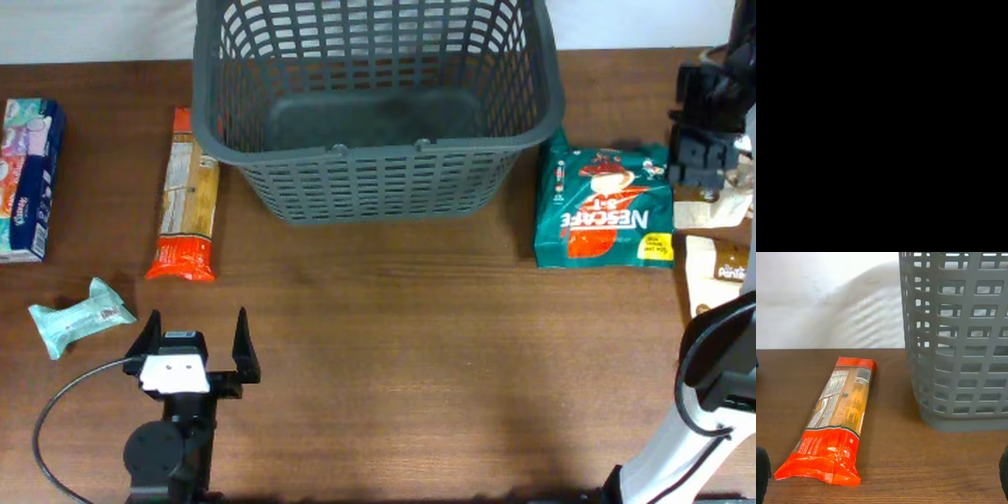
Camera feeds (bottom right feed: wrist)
The lateral correction needed for the orange packet located at (834, 420) is to the left.
The axial distance from the jaws to the orange packet located at (834, 420) is 18.5cm.
